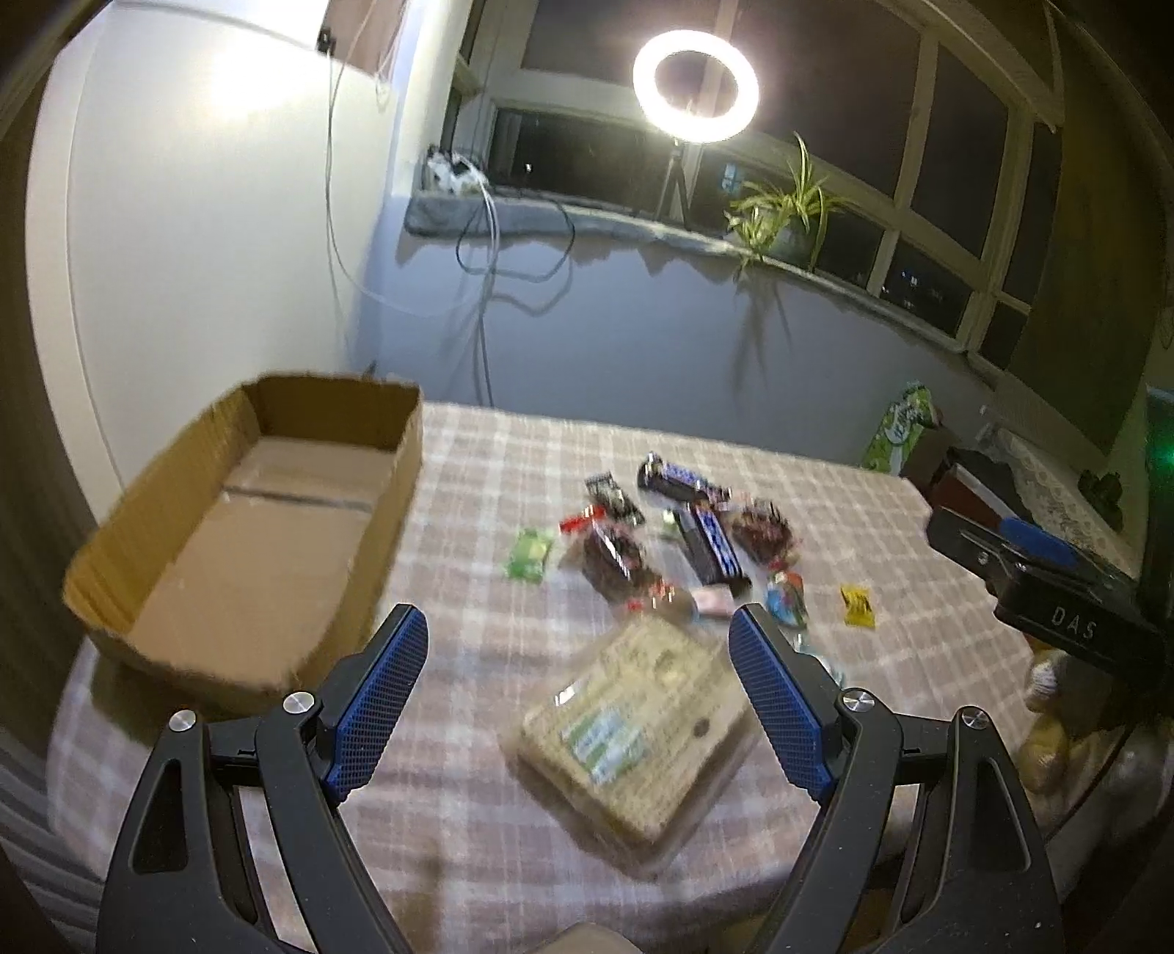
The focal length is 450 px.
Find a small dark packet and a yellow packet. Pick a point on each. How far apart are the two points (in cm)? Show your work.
Small dark packet: pixel (605, 492), depth ≈ 35.0 cm
Yellow packet: pixel (858, 610), depth ≈ 29.5 cm
Offset in the image plane ≈ 21.9 cm
Depth offset = 35.0 - 29.5 = 5.5 cm
Total distance = √(offset in the image plane² + depth offset²) = √(21.9² + 5.5²) = 22.6 cm
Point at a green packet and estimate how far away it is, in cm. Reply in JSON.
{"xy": [532, 548], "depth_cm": 29.5}
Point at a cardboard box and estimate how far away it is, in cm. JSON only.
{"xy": [234, 571], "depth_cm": 21.8}
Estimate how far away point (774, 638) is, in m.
0.095
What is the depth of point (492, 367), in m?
0.811
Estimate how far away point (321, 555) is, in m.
0.248
